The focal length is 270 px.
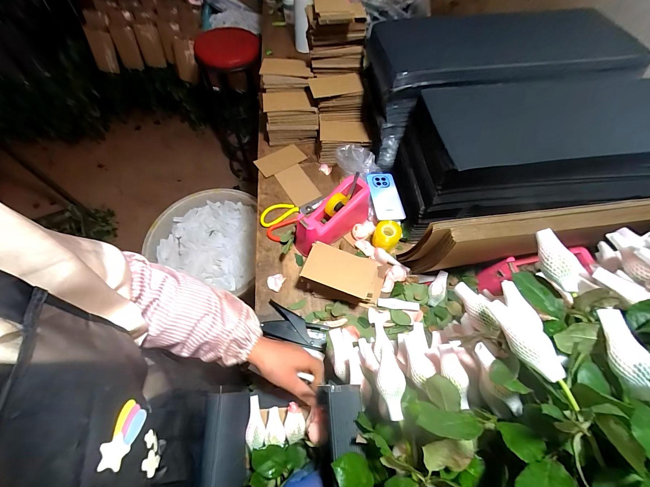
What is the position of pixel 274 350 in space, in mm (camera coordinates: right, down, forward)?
(-82, 173, 445)

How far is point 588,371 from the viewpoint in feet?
0.93

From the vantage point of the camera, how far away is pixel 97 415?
215 mm

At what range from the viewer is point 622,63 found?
653 millimetres

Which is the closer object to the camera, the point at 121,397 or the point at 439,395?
the point at 121,397

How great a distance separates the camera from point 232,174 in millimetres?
1791

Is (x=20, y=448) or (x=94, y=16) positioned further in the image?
(x=94, y=16)

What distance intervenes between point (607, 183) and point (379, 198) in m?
0.47

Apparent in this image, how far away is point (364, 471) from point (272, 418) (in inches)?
7.25

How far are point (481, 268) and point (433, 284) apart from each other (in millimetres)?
128

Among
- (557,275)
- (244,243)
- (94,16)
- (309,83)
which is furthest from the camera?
(94,16)

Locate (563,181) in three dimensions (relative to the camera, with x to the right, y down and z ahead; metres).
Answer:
(0.475, -0.124, 0.544)

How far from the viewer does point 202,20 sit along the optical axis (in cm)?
171.3

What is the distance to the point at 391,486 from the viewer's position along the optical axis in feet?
1.02

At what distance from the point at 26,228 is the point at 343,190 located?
1.727 feet

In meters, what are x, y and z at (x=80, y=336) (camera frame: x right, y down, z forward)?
(-0.204, 0.078, 0.229)

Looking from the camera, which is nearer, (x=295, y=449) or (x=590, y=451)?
(x=590, y=451)

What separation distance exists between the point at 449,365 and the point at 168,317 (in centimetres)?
37.8

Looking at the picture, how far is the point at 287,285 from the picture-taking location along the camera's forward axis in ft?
2.05

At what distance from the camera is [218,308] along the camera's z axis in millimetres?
419

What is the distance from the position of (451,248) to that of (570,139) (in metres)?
0.55

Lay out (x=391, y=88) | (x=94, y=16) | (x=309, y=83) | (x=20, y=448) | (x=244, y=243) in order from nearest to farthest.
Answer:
1. (x=20, y=448)
2. (x=391, y=88)
3. (x=309, y=83)
4. (x=244, y=243)
5. (x=94, y=16)

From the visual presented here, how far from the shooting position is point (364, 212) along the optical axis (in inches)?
27.76
